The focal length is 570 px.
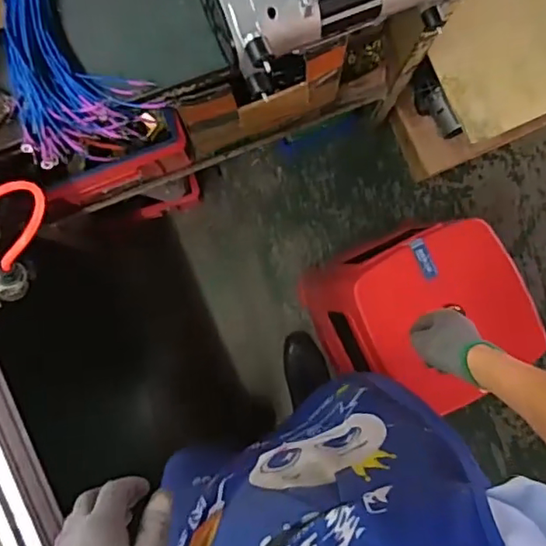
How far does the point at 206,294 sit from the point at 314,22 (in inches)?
36.93

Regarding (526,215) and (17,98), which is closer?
(17,98)

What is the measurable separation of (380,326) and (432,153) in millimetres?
597

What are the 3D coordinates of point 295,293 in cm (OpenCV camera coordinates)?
(6.9, 5.0, 145.6)

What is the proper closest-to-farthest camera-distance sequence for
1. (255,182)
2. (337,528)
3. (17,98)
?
(337,528) < (17,98) < (255,182)

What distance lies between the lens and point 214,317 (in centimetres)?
148.3

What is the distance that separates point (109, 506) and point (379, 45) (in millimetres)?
969

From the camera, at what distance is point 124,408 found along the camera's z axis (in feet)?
4.818

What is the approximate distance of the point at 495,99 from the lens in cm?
112.9

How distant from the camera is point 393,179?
148.6cm

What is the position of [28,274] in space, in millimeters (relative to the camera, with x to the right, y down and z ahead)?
(-296, 0, 748)

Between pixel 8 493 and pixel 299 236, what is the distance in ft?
2.987

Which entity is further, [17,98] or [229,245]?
[229,245]

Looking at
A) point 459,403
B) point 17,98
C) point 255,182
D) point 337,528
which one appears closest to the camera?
point 337,528

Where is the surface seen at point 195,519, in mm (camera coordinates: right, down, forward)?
(-74, 254, 610)

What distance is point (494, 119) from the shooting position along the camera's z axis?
1.132 meters

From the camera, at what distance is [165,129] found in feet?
3.389

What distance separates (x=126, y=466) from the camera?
1.458 meters

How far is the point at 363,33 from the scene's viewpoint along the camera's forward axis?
42.60 inches

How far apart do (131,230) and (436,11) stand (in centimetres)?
91.7

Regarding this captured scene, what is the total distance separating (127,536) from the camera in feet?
1.580

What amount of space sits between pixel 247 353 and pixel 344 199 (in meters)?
0.469

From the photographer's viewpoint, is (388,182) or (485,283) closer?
(485,283)
